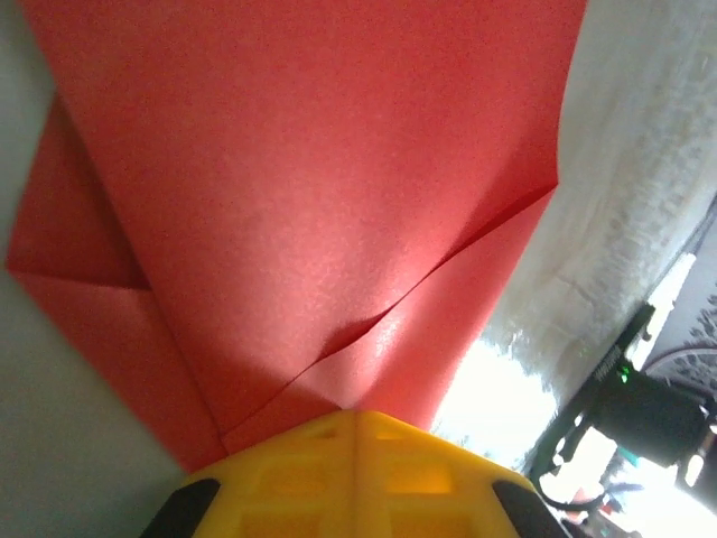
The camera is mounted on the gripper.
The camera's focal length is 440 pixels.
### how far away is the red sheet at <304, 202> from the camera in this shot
2.4 inches

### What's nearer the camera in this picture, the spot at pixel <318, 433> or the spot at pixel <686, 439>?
the spot at pixel <318, 433>

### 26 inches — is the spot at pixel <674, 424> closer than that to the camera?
yes

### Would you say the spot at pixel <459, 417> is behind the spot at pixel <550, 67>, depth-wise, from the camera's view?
yes

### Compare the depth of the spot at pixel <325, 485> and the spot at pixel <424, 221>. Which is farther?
the spot at pixel <424, 221>

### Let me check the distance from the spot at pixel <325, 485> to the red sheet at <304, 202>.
1.6 inches

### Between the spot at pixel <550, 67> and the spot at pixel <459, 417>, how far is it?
4.3 inches

